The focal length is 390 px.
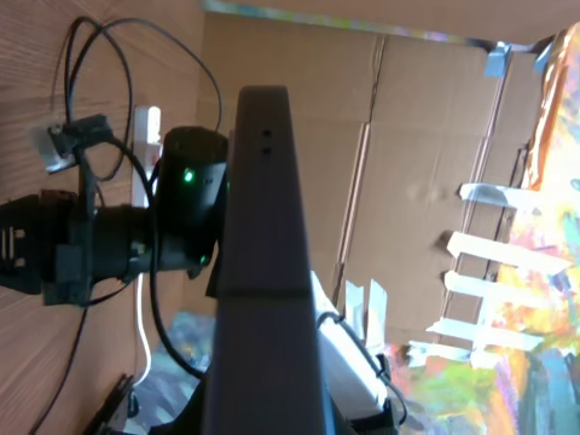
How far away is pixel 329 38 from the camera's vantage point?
0.959m

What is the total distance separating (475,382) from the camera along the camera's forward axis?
1198mm

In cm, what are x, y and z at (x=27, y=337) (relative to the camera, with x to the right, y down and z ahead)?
(-28.1, 12.8, 40.1)

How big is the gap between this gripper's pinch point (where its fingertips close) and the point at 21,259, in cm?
25.8

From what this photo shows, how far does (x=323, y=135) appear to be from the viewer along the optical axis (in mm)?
1008

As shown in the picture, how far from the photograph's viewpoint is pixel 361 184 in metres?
1.033

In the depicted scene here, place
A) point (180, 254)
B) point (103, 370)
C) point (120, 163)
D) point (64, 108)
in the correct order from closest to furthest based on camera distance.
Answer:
point (180, 254), point (64, 108), point (120, 163), point (103, 370)

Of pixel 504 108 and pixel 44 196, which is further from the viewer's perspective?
pixel 504 108

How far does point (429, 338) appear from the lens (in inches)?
45.31

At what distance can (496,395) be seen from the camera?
47.65 inches

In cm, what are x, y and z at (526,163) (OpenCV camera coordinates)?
(59.7, -13.7, 102.1)

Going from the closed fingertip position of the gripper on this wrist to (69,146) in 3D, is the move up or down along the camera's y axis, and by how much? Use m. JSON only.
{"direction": "up", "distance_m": 0.083}

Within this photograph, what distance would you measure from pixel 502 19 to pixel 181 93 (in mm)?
684

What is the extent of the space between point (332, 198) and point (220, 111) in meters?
0.365

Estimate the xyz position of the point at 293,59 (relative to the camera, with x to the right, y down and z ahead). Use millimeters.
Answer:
(6, -390, 970)

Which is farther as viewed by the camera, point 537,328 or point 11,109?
point 537,328

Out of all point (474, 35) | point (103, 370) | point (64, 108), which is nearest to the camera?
point (64, 108)

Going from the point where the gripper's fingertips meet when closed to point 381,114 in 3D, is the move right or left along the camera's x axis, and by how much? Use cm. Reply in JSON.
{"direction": "right", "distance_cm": 23.2}

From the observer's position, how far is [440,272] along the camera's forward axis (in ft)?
3.582

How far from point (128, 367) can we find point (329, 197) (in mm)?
616

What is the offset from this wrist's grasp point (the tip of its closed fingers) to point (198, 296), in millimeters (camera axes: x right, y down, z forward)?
(-254, 190, 1008)

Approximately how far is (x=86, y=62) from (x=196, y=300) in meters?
0.781

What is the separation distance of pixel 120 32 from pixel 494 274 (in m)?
1.076

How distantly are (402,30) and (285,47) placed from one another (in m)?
0.283

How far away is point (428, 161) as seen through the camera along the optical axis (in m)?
1.020

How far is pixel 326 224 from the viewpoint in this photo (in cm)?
105.8

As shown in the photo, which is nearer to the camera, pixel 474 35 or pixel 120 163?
pixel 120 163
